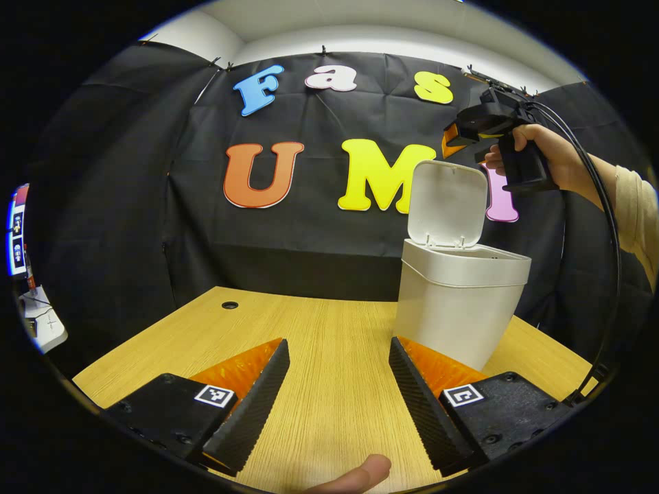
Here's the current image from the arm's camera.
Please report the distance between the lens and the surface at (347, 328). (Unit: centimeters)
About 53.0 centimeters.
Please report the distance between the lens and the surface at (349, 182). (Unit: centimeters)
About 73.0 centimeters.
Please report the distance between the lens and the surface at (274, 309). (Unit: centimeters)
About 61.6 centimeters.
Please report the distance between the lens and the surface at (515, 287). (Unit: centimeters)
About 23.8 centimeters.
